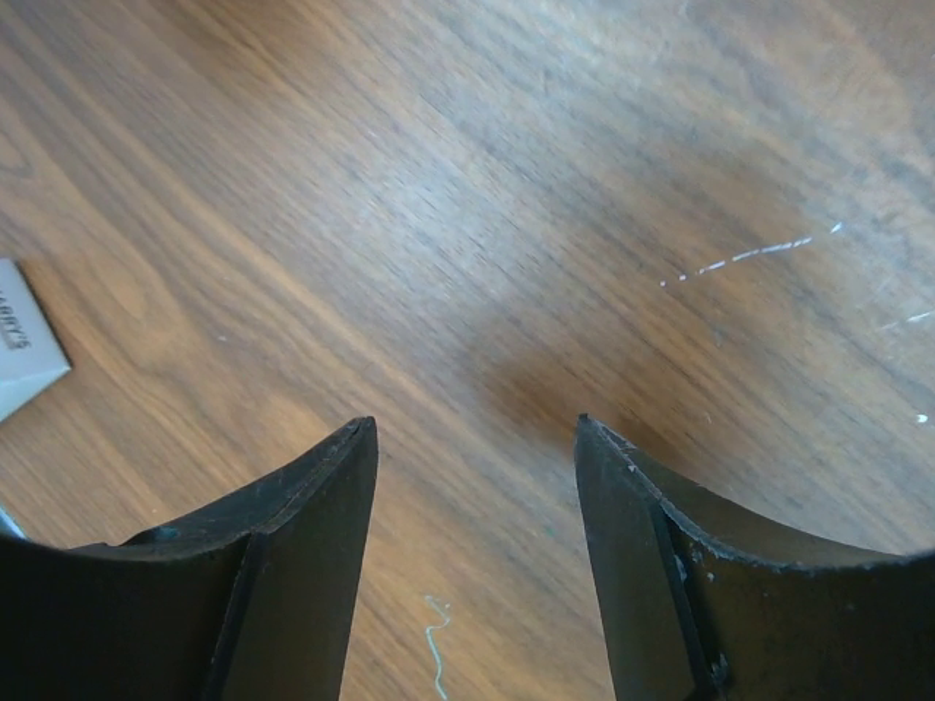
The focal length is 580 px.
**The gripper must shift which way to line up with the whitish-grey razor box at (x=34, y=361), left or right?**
From what I can see, left.

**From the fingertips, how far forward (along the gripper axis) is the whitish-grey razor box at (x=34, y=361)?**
Around 0.074 metres to go.

